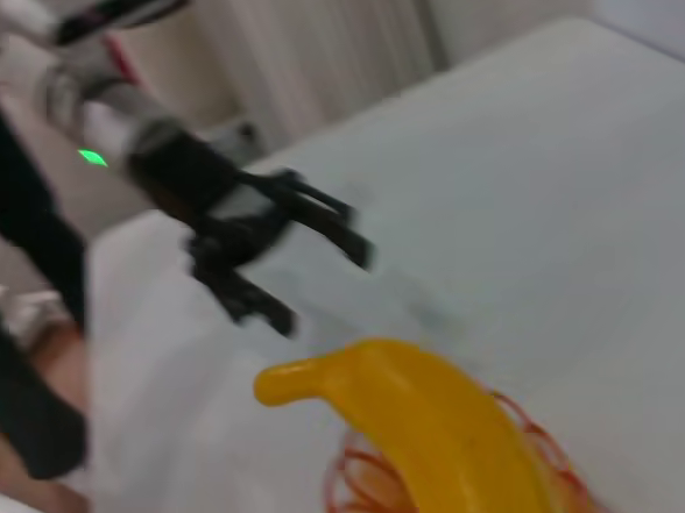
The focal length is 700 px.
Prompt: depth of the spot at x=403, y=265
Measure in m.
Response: I'd estimate 0.562 m.

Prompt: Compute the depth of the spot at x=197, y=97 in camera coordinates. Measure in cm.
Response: 247.3 cm or so.

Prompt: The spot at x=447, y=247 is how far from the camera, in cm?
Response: That's 56.1 cm.

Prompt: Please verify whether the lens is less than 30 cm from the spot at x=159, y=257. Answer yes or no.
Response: No

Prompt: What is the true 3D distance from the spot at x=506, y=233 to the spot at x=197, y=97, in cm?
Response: It's about 209.4 cm.

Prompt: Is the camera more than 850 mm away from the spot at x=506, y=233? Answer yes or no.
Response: No

